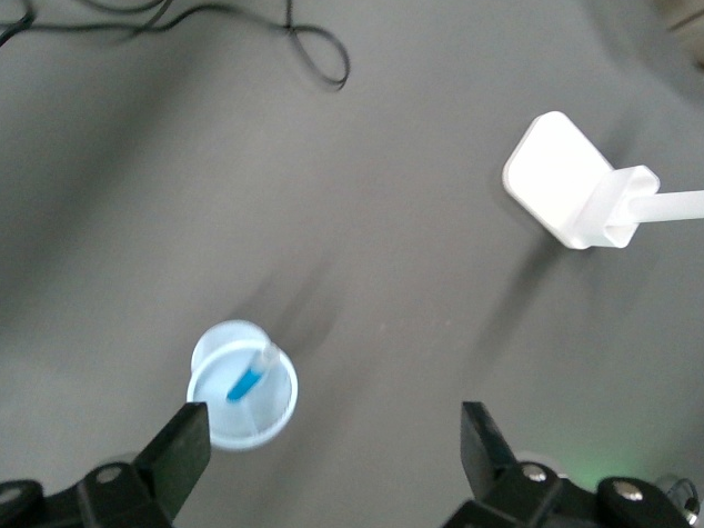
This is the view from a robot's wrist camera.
### Does point <389, 165> sit beyond the 92 centimeters mark from the camera?
1: No
2: Yes
1

### How long would a straight line from point <450, 316> to point <389, 165> be?
1: 19.7 centimeters
2: 12.5 centimeters
1

### camera to point <362, 129> distance pls
1: 47.1 centimeters
2: 98.2 centimeters
3: 427.0 centimeters
4: 204.7 centimeters
1

